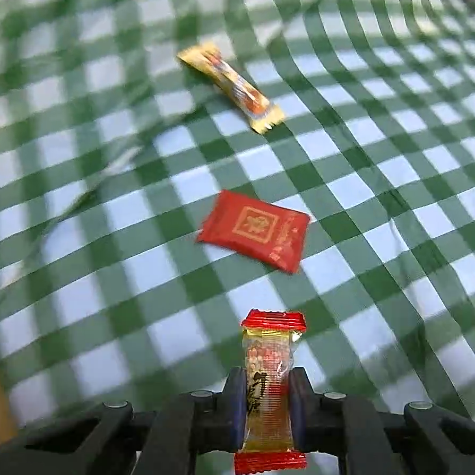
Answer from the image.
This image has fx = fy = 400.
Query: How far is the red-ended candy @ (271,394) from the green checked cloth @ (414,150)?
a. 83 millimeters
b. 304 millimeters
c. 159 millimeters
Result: b.
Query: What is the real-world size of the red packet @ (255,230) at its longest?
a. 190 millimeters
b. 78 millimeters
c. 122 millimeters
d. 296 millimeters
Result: b.
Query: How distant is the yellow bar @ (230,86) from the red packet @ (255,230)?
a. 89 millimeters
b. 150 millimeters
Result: b.
